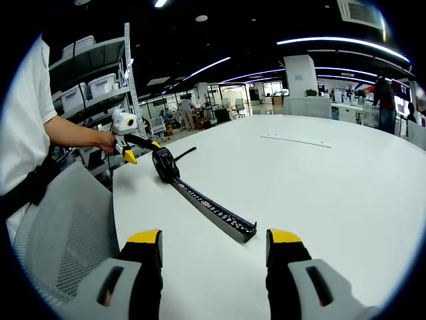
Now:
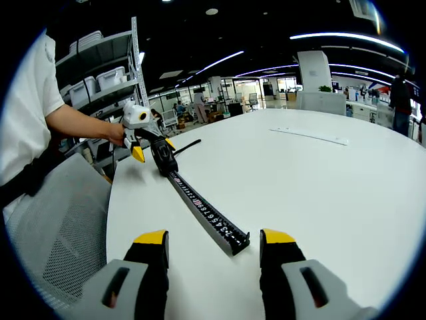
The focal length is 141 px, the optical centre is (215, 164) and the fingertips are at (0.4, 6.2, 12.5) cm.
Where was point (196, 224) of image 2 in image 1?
[206, 222]
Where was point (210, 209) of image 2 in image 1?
[218, 208]
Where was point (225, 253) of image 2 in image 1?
[237, 241]
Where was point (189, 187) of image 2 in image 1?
[194, 191]
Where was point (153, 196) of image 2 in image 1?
[159, 201]
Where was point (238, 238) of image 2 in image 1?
[247, 228]
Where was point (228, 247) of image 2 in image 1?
[240, 236]
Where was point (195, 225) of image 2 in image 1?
[205, 222]
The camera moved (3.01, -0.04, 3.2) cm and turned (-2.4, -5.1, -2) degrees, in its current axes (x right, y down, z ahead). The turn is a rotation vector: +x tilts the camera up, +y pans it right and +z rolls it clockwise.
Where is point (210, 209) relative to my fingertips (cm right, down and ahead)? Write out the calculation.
Same point in image 1: (218, 208)
Lens distortion: small
Without the rotation = (218, 208) rotated by (2.4, 5.1, 2) degrees = (229, 202)
Shift in x = 229 - 210 = 19 px
Pixels from centre = 229 - 215 = 14 px
Depth = (focal length · move right - pixels from centre · move ahead) / shift = (141 · 3.01 - 14 · 3.2) / 19 = (424.41 - 44.8) / 19 = 379.61 / 19 = 20.0 cm
Right of the camera ≈ -0.7 cm
Down from the camera ≈ 6.6 cm
Offset = (right, down, depth) - fingertips = (-0.7, 6.6, 20.0) - (0.4, 6.2, 12.5) = (-1.1, 0.4, 7.5) cm
If I closed now, would that point be between the fingertips? no
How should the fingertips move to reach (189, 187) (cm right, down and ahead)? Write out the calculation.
Same point in image 1: (194, 191)
Lens distortion: small
Without the rotation = (194, 191) rotated by (2.4, 5.1, 2) degrees = (206, 184)
Shift in x = 206 - 189 = 17 px
Pixels from centre = 206 - 215 = -9 px
Depth = (focal length · move right - pixels from centre · move ahead) / shift = (141 · 3.01 - (-9) · 3.2) / 17 = (424.41 - (-28.8)) / 17 = 453.21 / 17 = 26.7 cm
Right of the camera = (x - centre x) · depth / focal length = (189 - 215) · 26.7 / 141 = -4.9 cm
Down from the camera = (y - centre y) · depth / focal length = (187 - 164) · 26.7 / 141 = 4.4 cm
Offset = (right, down, depth) - fingertips = (-4.9, 4.4, 26.7) - (0.4, 6.2, 12.5) = (-5.3, -1.8, 14.2) cm
If I closed now, would that point be between the fingertips? no
